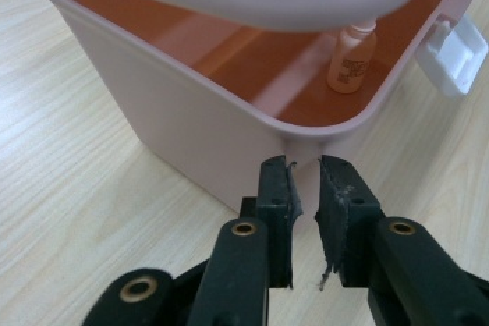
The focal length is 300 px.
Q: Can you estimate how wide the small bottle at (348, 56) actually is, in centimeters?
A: 2.9 cm
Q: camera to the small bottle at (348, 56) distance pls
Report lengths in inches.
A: 9.3 in
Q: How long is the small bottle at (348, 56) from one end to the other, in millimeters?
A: 61 mm
